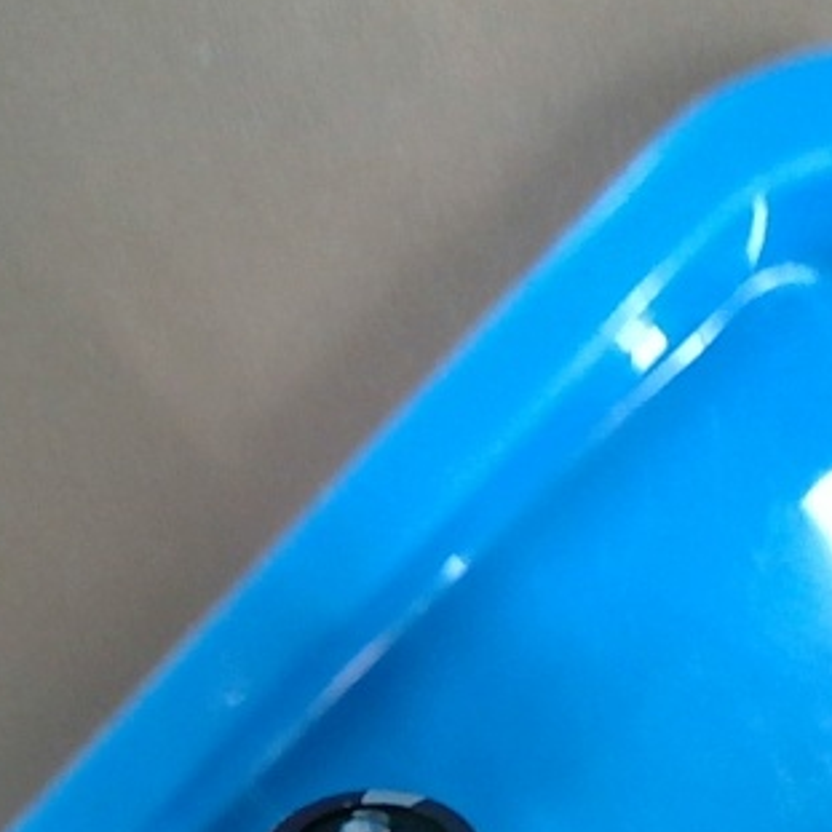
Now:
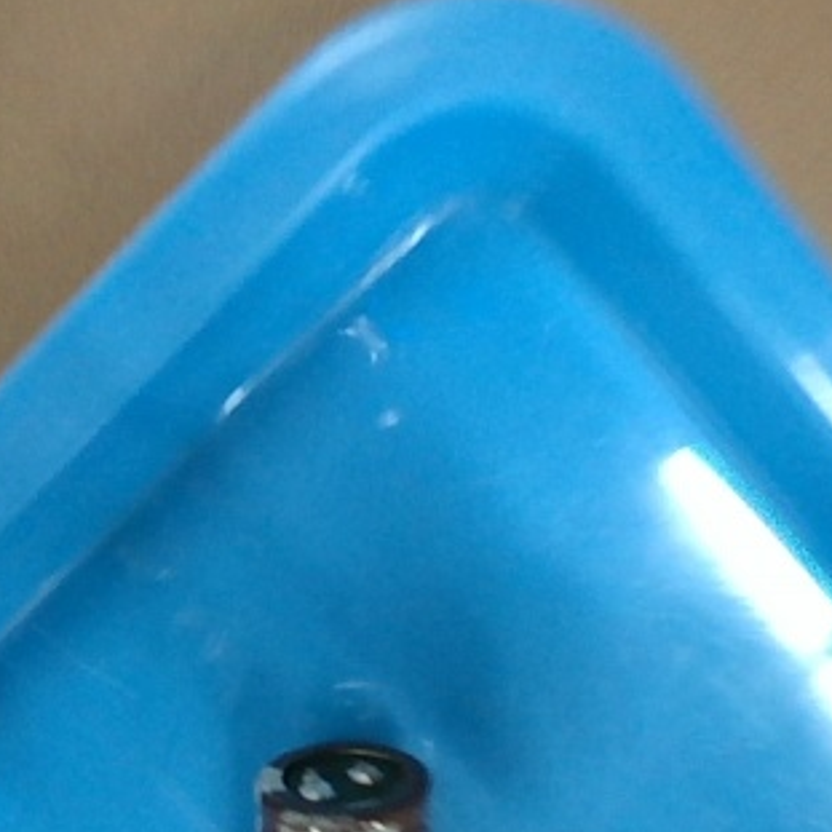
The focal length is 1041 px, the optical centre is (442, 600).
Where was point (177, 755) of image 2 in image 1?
out of view
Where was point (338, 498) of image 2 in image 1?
[632, 607]
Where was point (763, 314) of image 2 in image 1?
out of view
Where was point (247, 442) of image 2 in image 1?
[533, 554]
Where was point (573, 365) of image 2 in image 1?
out of view
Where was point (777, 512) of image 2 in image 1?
out of view
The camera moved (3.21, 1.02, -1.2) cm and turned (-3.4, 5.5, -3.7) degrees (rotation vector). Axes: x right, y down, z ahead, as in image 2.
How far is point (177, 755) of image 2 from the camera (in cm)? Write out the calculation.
Match in image 1: out of view, so can't triangulate
Depth by eye ≈ 19.2 cm
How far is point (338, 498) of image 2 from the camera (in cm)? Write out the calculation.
Match in image 1: (632, 607)
Lens distortion: small
Corrected for the turn = (632, 607) rotated by (3.4, -5.5, 3.7) degrees = (532, 554)
Parallax in x = 532 − 338 = 194 px
Pixels from centre = 532 − 442 = 90 px
Depth = (focal length × move right − pixels from centre × move ahead) ÷ parallax = (1041 × 3.21 − 90 × (-1.2)) ÷ 194 = (3341.61 − (-108)) ÷ 194 = 3449.61 ÷ 194 = 17.8 cm
